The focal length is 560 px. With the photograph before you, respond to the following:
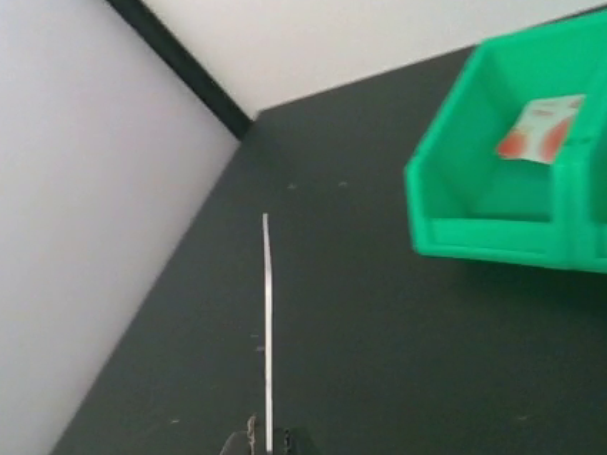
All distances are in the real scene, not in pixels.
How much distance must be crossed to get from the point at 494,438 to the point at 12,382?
1.961 feet

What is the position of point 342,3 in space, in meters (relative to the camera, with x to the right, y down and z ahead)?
(0.044, -0.264, 0.685)

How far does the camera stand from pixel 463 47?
25.53 inches

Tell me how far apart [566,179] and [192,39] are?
641 mm

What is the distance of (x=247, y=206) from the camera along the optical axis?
72.1 centimetres

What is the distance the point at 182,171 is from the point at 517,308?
597 millimetres

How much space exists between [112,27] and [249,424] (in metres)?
0.603

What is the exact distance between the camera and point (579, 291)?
1.230 feet

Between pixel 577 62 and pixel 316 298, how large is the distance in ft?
0.929

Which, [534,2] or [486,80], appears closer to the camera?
[486,80]

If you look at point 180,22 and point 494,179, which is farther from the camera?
point 180,22

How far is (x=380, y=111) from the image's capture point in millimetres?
670

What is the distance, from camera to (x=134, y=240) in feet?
2.641

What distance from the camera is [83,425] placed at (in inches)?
24.88

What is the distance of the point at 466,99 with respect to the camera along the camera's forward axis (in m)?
0.456

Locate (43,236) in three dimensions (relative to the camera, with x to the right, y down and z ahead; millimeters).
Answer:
(-345, 11, 714)

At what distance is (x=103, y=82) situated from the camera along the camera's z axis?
0.782 meters

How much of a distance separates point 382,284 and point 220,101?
0.519m

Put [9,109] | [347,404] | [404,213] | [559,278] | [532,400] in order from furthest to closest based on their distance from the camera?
1. [9,109]
2. [404,213]
3. [347,404]
4. [559,278]
5. [532,400]

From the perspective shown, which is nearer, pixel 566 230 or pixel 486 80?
pixel 566 230

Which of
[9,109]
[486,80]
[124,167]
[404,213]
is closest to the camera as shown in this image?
[486,80]

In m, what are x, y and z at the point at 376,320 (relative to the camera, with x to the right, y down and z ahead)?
(0.059, 0.077, 0.464)

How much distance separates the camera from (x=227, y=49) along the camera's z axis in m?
0.823
